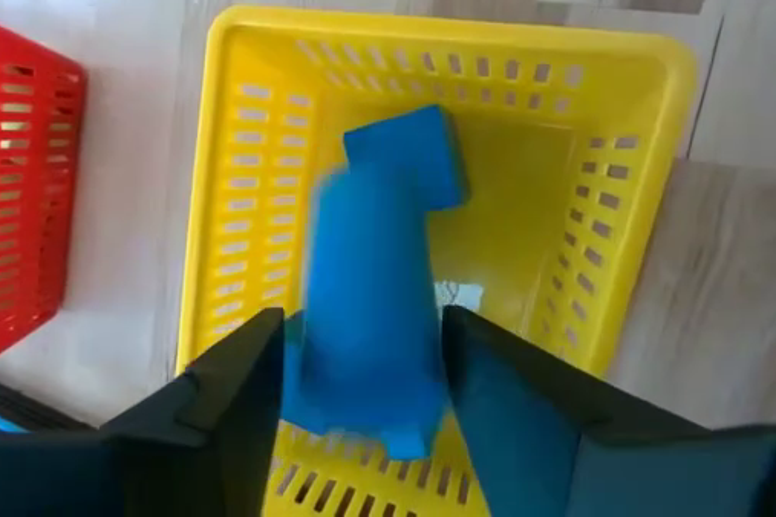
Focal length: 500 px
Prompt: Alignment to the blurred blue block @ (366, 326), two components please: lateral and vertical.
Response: 0.002 meters to the left and 0.007 meters up.

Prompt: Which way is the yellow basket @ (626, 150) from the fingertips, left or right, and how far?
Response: 0.062 meters to the right.

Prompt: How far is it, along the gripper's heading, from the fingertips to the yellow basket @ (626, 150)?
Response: 0.021 meters.

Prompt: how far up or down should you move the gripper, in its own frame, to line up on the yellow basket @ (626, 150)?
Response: 0.037 meters up.

